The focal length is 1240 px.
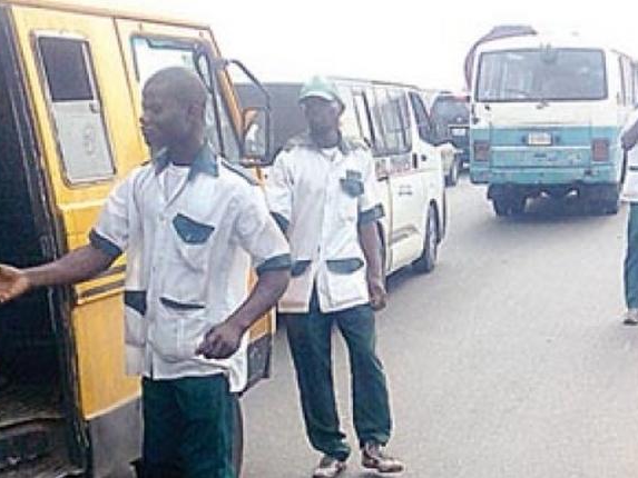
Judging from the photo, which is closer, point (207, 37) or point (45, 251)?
point (45, 251)

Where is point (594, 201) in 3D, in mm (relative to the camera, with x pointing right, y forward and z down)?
(3910, 17540, -530)

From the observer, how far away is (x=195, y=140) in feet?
13.4

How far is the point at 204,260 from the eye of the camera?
4035 mm

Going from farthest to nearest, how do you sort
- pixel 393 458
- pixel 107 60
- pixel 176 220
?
pixel 393 458, pixel 107 60, pixel 176 220

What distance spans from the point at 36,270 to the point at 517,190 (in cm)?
1365

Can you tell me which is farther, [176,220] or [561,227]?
[561,227]

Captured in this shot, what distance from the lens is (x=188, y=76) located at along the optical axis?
4.06m

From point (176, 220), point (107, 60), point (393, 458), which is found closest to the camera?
point (176, 220)

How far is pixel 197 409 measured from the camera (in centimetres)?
404

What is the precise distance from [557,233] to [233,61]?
10001 millimetres

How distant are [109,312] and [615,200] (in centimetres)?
1358

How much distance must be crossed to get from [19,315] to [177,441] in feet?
4.27

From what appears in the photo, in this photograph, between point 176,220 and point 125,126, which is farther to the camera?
point 125,126

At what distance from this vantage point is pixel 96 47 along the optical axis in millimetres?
5015

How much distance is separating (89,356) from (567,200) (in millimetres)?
15769

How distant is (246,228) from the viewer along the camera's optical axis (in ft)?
13.3

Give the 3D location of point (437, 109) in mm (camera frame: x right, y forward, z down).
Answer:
(1845, 19347, -2028)

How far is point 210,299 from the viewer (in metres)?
4.07

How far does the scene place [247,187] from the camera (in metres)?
4.13

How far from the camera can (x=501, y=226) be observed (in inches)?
653

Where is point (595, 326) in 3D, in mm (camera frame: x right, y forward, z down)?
(2140, 9562, 678)

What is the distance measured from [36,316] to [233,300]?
1305 mm
